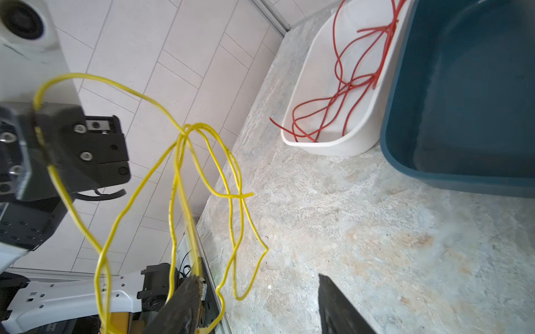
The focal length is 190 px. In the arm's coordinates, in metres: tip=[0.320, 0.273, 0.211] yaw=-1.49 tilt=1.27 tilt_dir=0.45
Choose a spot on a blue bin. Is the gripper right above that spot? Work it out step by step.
Blue bin: at (457, 131)
Spot straight below the gripper: (393, 306)
Error right in the picture ~ 0.123 m
Error up in the picture ~ 0.142 m
Picture right, in the arm's axes = (cos(yaw), sin(yaw)) = (cos(-1.49), sin(-1.49)) = (0.081, -0.997)
Picture up, in the arm's axes = (-sin(yaw), cos(yaw)) = (0.997, 0.081)
Move = error right * picture right + error up * picture up = 0.123 * (0.081, -0.997) + 0.142 * (0.997, 0.081) = (0.152, -0.111) m
New position = tip + move = (0.320, 0.273) + (0.152, -0.111) = (0.472, 0.162) m
Length of the move = sqrt(0.152**2 + (-0.111)**2) = 0.188 m
Lined up (within 0.02 m)? 0.188 >= 0.02, so no
